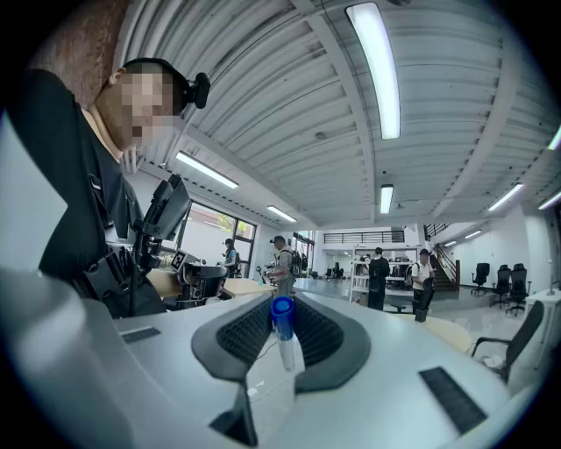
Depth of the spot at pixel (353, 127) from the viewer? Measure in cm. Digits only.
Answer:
129.2
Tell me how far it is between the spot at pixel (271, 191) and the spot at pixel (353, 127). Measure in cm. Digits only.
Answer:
193.1
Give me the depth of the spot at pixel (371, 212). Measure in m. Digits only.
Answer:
3.091
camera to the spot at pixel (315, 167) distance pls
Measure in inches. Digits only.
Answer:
84.9
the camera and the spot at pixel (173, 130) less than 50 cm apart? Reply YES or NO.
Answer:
NO
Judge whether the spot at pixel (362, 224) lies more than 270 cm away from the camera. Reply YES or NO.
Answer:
YES
